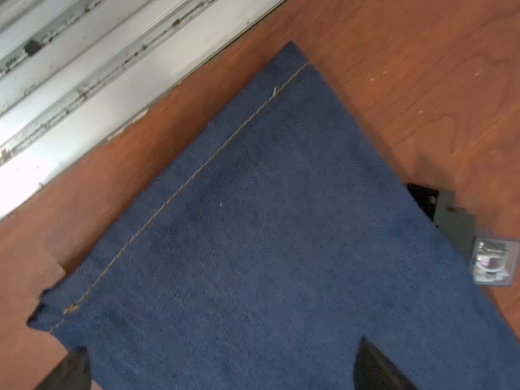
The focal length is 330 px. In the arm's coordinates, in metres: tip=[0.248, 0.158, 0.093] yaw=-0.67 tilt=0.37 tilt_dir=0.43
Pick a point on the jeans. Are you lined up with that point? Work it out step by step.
Jeans: pixel (276, 252)
Where the gripper would land: (194, 256)
Error right in the image ≈ 0.045 m
Error up in the image ≈ -0.002 m
Image right, in the arm's axes = (cos(yaw), sin(yaw)) = (cos(-0.67), sin(-0.67)) = (0.784, -0.621)
Image up, in the arm's axes = (-sin(yaw), cos(yaw)) = (0.621, 0.784)
Move = error right × image right + error up × image up = 0.045 × (0.784, -0.621) + (-0.002) × (0.621, 0.784) = (0.034, -0.030) m
Goal = tip + move = (0.248, 0.158) + (0.034, -0.030) = (0.282, 0.128) m
Distance to move = √(0.034² + (-0.030)²) = 0.045 m
Lined up (within 0.02 m)? 0.045 ≥ 0.02, so no
